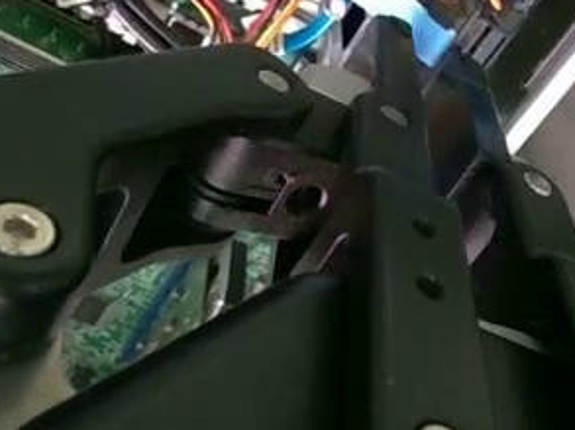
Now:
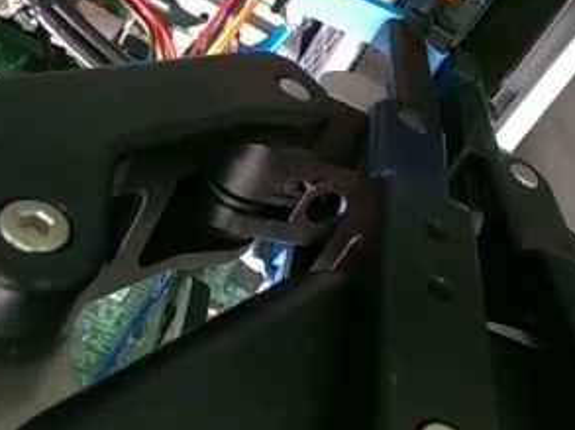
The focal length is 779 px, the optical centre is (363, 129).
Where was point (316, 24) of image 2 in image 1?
[359, 16]
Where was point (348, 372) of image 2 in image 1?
on the gripper
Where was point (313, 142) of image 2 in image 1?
moved
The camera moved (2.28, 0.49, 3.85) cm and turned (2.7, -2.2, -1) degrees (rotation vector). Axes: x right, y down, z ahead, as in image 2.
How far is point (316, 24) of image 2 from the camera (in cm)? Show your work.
In image 1: (359, 16)
Lens distortion: small
Without the rotation = (359, 16) rotated by (-2.7, 2.2, 1) degrees = (391, 53)
Disparity in x = 391 - 316 = 75 px
Pixels from centre = 391 - 363 = 28 px
Depth = (focal length * move right - pixels from centre * move ahead) / disparity = (779 * 2.28 - 28 * 3.85) / 75 = (1776.12 - 107.8) / 75 = 1668.32 / 75 = 22.2 cm
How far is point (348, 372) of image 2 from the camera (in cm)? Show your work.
In image 1: it moves with the camera, so can't triangulate
Depth by eye: about 7.7 cm
